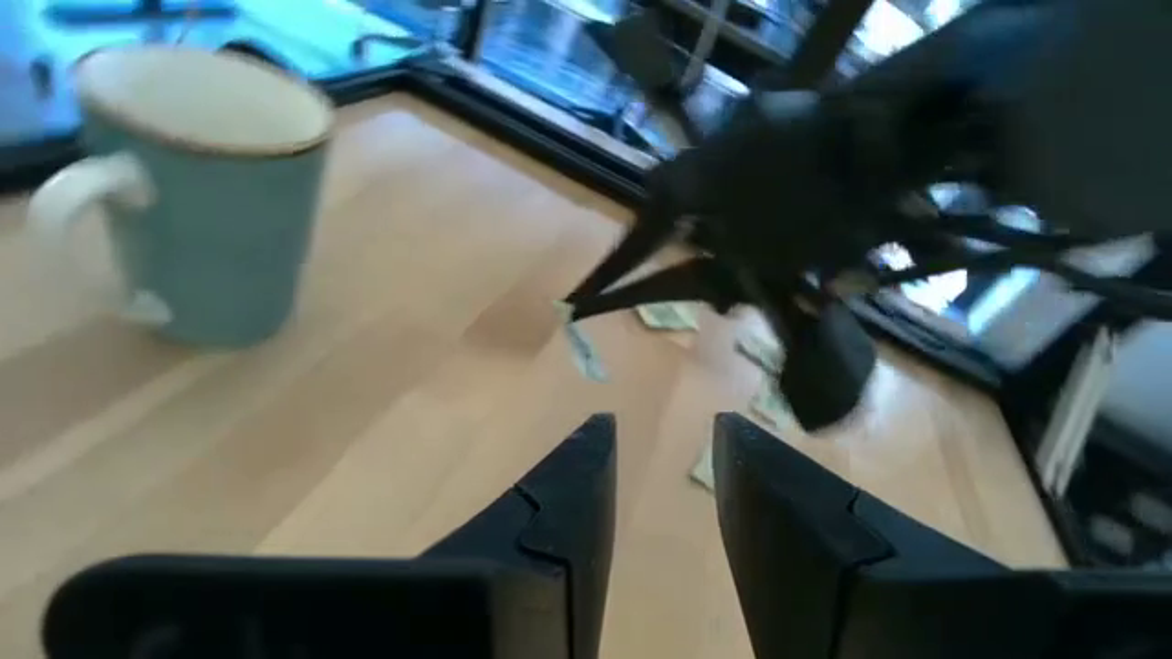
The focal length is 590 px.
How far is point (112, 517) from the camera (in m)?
0.23
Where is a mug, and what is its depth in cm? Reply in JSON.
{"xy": [206, 127], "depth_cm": 23.3}
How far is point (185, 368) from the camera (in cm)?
28.6
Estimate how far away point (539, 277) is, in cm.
46.7
